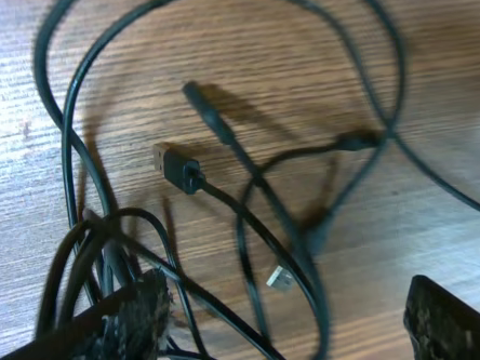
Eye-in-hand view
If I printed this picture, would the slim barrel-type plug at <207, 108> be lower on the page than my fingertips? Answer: no
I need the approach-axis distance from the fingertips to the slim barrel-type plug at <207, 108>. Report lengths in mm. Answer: 84
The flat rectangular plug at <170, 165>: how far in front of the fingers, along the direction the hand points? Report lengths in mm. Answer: 72
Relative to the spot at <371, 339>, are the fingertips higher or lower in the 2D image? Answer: higher
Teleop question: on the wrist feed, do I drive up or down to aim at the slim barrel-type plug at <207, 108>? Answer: up
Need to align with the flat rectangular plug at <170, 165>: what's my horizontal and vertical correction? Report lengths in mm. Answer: 55 left; 3 up
